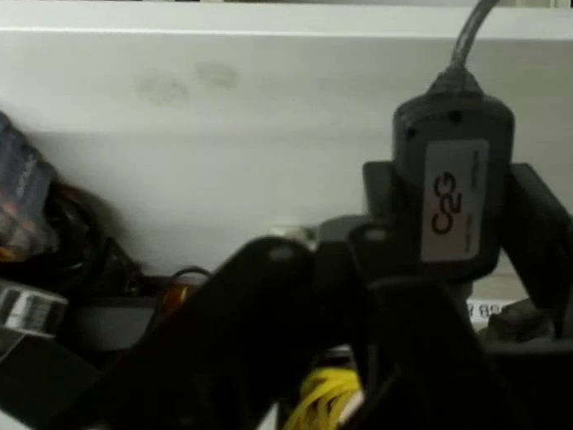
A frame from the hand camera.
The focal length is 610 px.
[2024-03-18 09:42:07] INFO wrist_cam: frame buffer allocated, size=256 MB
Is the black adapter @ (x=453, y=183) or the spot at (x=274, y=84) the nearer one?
The black adapter @ (x=453, y=183).
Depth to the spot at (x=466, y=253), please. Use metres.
0.158 m.
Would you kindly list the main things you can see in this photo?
I can see a dark gripper, a dark adapter with a label and a grey cable, a bundle of yellow cord, a pale wall or panel, and some dark items on the left.
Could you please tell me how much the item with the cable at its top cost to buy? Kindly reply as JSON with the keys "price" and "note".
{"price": null, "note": "The price can't be told from the photo."}
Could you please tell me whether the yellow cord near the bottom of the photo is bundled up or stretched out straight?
The yellow cord appears to be bundled up.
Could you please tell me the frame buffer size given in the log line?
The log line gives a frame buffer size of 256 MB.
